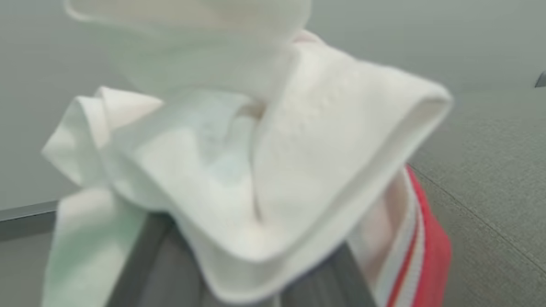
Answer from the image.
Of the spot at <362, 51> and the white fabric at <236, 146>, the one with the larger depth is the spot at <362, 51>.
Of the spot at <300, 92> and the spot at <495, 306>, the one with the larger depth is the spot at <495, 306>.
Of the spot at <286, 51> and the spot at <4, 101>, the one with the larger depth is the spot at <4, 101>.
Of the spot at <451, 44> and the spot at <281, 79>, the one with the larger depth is the spot at <451, 44>.
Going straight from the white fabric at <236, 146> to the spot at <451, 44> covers one thousand fifty-six millimetres.
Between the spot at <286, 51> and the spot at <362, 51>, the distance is eight hundred twenty-five millimetres.
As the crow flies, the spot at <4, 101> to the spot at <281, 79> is five hundred ninety-four millimetres.
